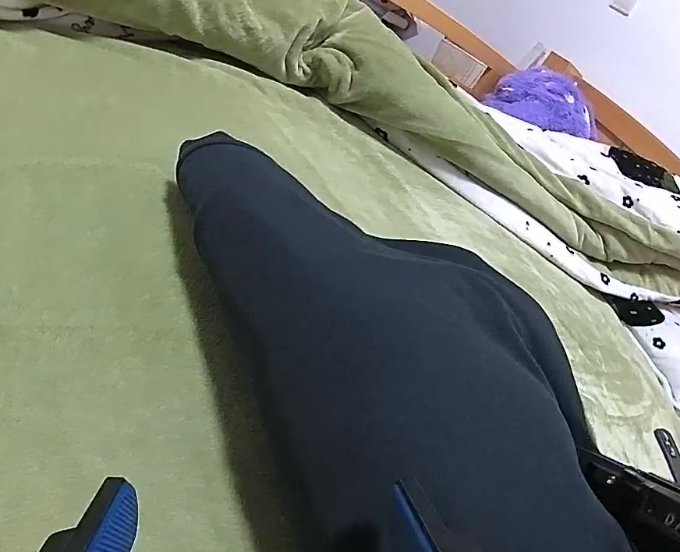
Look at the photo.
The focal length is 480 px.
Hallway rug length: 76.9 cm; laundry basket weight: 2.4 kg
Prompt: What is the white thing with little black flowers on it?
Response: Patterned bedding, perhaps a quilt

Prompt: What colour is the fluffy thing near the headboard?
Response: The fluffy thing is purple.

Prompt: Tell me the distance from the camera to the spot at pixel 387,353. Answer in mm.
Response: Somewhere near 189 millimetres.

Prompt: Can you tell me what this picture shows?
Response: A dark piece of fabric lies on a bed, with rumpled bedding and a fluffy item behind it and parts of a gripper at the bottom edge.

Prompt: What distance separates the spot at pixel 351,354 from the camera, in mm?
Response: Roughly 187 millimetres from the viewpoint.

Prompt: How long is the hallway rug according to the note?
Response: The hallway rug is 76.9 cm long.

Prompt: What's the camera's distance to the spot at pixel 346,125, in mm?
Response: Somewhere near 639 millimetres.

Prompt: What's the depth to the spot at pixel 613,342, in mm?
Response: Somewhere near 685 millimetres.

